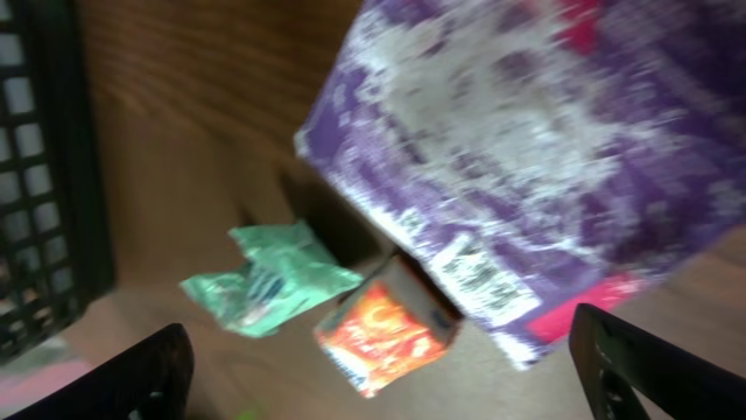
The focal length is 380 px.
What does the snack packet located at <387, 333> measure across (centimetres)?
4.9 centimetres

